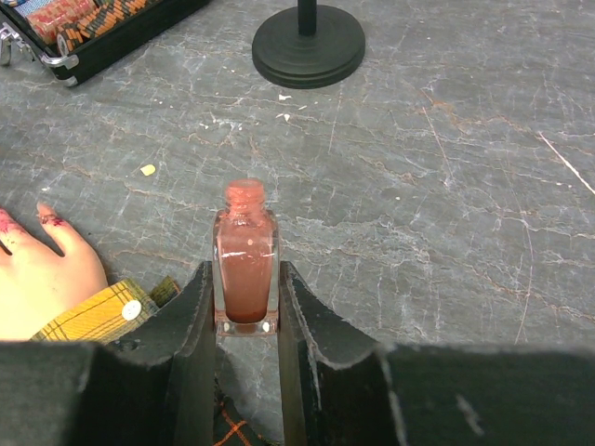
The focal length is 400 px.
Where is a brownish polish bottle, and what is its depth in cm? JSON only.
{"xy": [245, 236], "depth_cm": 11.8}
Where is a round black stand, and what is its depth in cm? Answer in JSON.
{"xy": [309, 41], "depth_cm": 37.7}
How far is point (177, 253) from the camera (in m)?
0.303
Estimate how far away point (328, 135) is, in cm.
34.1
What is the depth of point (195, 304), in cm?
10.1
